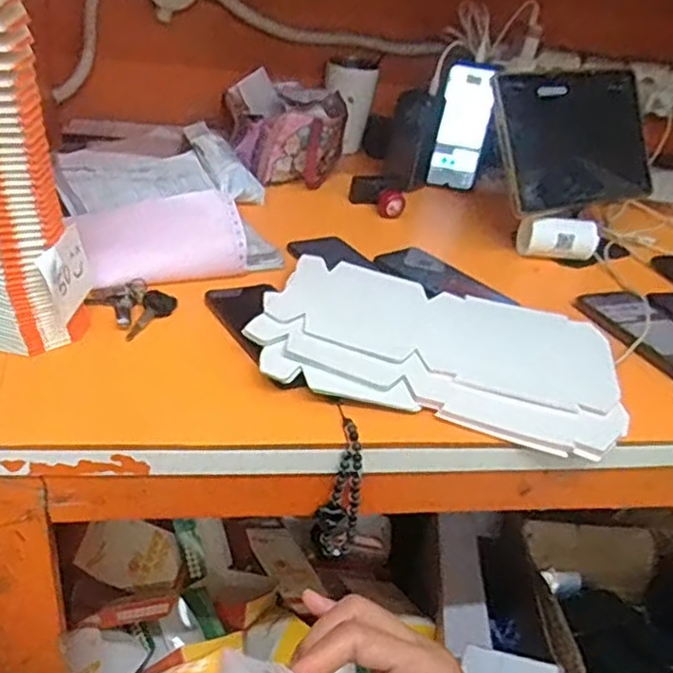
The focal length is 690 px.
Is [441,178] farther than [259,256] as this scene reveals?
Yes

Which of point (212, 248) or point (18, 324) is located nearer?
point (18, 324)

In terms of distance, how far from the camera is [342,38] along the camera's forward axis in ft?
3.72

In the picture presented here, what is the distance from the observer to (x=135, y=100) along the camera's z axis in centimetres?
112.7

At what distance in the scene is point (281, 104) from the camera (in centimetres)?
102.9

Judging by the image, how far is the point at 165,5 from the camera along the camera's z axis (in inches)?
41.25

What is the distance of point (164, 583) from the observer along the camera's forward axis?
1002 millimetres

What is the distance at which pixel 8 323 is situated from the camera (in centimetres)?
54.9

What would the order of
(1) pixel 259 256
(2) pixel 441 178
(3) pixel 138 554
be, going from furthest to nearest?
(2) pixel 441 178 > (3) pixel 138 554 > (1) pixel 259 256

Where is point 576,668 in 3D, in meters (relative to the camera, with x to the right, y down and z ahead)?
(0.311, 0.434, 0.898)

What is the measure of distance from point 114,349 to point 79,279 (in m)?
0.07

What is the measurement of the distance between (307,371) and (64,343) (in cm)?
21.3

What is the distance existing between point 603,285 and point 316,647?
73.8 cm

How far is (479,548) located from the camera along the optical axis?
1130 mm

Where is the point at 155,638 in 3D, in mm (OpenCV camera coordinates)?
(-267, 446, 956)

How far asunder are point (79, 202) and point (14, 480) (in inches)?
17.49

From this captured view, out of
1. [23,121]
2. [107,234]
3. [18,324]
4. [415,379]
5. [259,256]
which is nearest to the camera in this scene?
[23,121]

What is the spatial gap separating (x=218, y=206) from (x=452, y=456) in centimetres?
36.6

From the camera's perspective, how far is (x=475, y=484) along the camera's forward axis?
59.7 centimetres

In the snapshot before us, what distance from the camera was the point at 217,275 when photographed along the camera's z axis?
732 mm

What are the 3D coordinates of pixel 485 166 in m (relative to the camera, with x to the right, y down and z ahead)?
(0.217, -0.248, 1.116)

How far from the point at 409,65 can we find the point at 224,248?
23.42 inches

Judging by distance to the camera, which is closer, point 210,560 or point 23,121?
point 23,121
